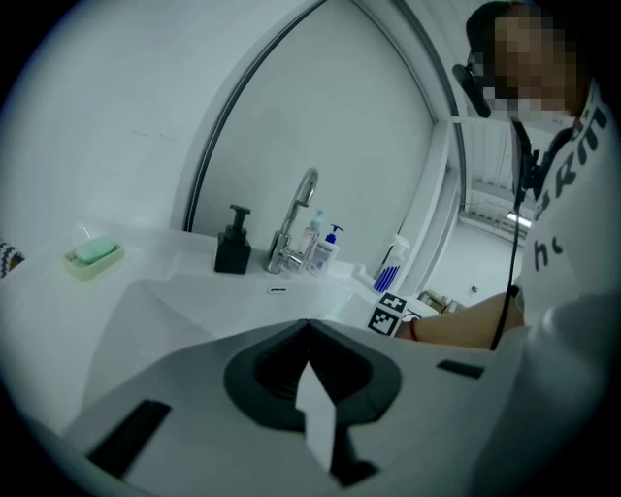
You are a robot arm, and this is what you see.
Q: Please tell me the depth of the point at (x=341, y=316) as seen from the camera. [mm]
A: Roughly 489 millimetres.
Q: Looking at this photo, is the point at (x=236, y=295) or the point at (x=189, y=183) farther from where the picture was taken?
A: The point at (x=189, y=183).
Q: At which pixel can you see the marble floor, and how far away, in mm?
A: I don't see the marble floor anywhere in the frame.
Q: Does the black soap dispenser sit beyond the 100 millimetres mark from the camera? True or false?
A: True.
